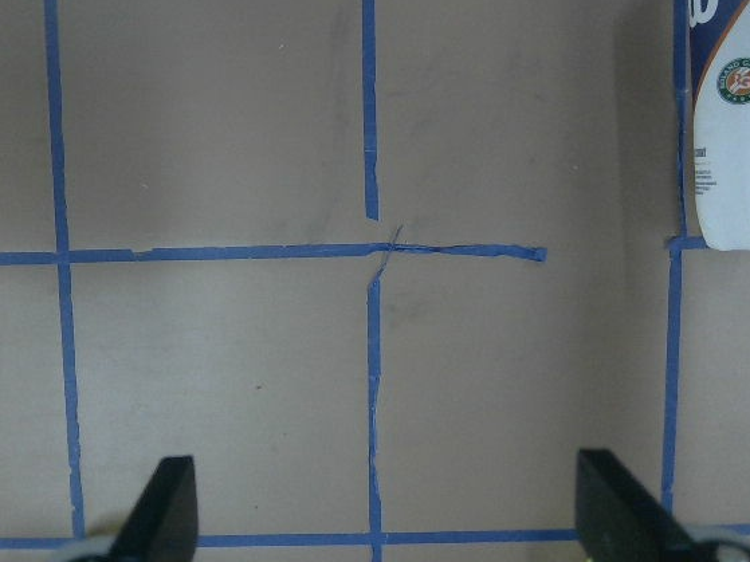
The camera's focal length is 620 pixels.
Operator: Given the gripper's current pointing direction, how far ahead of the fingertips is the bucket near [725, 94]? Give it in centimetres.
Robot: 28.0 cm
Operator: Checking alignment with the bucket near [725, 94]: does the arm go left or right?
Robot: Right
